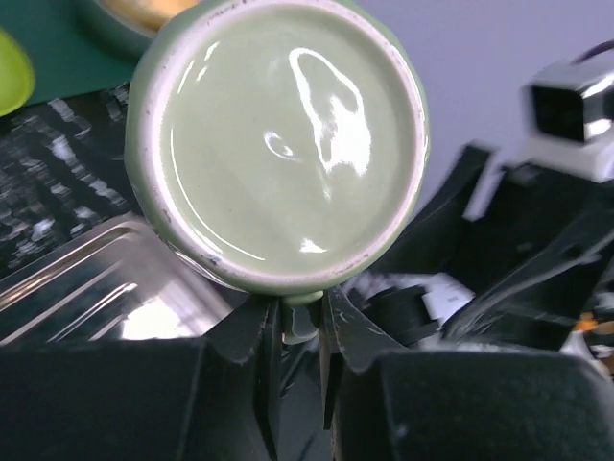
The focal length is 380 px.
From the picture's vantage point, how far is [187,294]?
0.431m

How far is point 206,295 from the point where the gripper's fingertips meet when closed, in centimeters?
32.0

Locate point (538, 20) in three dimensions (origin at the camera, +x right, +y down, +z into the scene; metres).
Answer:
(0.326, -0.302, 0.523)

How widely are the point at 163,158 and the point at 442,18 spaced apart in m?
0.637

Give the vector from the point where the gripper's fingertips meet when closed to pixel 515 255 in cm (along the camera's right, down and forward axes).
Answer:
(13.4, -0.5, 8.8)

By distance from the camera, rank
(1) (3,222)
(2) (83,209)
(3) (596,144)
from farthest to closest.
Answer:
1. (2) (83,209)
2. (1) (3,222)
3. (3) (596,144)

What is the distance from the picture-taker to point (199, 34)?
0.270ft

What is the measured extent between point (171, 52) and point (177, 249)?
0.148ft

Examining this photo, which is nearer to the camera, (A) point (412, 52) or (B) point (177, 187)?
(B) point (177, 187)

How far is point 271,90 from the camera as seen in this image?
8.7 centimetres

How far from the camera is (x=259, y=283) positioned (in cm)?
9.8

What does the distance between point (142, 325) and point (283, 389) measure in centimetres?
18.9

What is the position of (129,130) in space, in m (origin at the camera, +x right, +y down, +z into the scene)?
(-0.041, -0.024, 0.084)

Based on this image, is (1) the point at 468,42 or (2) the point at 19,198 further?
(1) the point at 468,42

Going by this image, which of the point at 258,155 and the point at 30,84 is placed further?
the point at 30,84

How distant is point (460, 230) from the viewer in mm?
273

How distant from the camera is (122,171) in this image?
1.470ft

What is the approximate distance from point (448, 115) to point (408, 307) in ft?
1.173

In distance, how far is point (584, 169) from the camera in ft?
0.724

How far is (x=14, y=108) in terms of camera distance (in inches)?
14.70

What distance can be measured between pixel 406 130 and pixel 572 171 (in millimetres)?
187

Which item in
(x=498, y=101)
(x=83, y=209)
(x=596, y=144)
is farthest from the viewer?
(x=498, y=101)

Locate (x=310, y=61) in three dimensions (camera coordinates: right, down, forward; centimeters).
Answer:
(0.0, -4.1, 8.8)

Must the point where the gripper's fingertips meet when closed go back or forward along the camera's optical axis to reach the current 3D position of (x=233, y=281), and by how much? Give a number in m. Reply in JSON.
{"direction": "back", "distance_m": 0.052}

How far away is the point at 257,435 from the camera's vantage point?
0.229ft

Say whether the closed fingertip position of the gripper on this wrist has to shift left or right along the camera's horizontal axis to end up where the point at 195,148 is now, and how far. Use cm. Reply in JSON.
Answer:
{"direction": "left", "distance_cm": 2.4}

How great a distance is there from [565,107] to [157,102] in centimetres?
23.5
